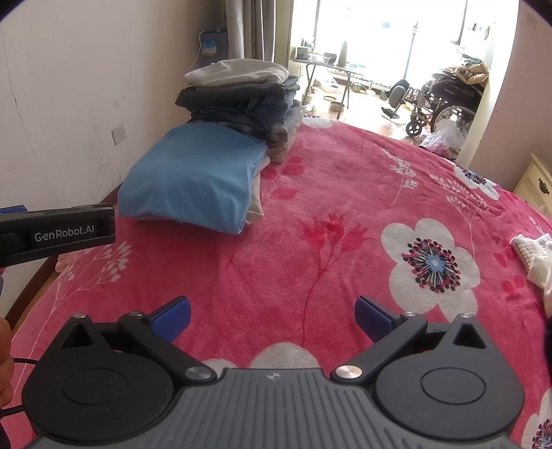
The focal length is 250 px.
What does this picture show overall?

A black gripper is held over a bed with a pink floral cover, with a pile of folded fabric at the far left and a bright room with a wheelchair beyond.

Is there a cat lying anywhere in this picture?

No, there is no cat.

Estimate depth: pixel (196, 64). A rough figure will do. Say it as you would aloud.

one hundred seventeen centimetres

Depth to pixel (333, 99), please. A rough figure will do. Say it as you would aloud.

two hundred twenty-three centimetres

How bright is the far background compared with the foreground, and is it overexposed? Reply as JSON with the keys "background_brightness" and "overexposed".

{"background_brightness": "brighter than the foreground", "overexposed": true}

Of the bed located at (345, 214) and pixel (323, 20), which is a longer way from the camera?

pixel (323, 20)

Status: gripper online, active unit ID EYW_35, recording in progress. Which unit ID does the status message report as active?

The active unit ID is EYW_35.

